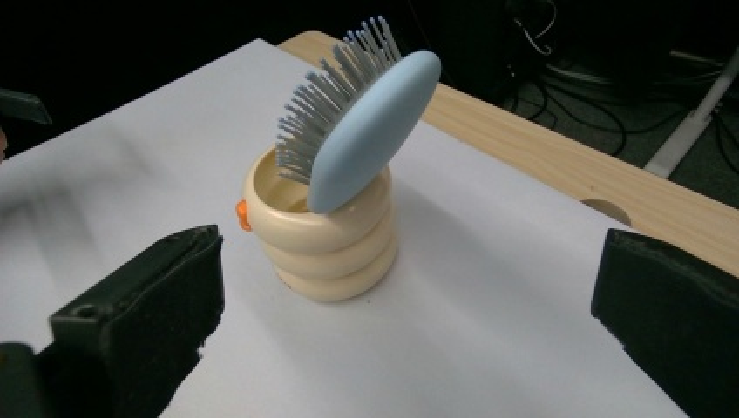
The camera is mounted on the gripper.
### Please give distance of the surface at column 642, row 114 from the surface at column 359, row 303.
159.0cm

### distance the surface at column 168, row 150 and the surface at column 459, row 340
38.7cm

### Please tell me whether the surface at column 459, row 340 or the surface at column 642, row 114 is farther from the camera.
the surface at column 642, row 114

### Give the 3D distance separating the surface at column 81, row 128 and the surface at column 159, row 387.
57.1cm

